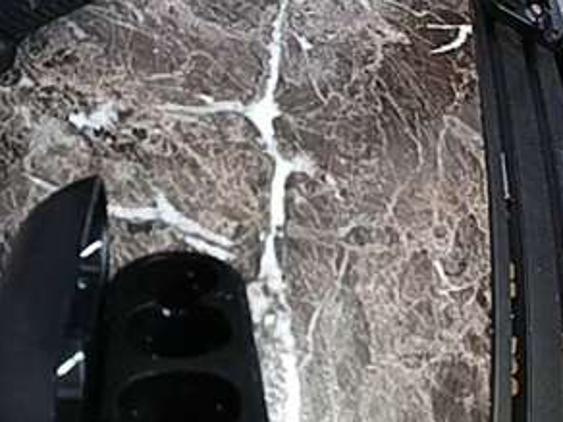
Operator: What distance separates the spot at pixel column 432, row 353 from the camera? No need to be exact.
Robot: About 23 cm.
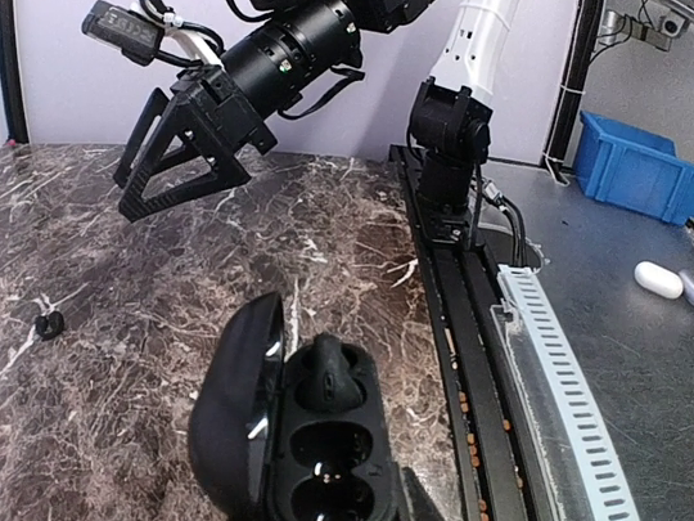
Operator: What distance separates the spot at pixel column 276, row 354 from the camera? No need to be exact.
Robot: About 9 cm.
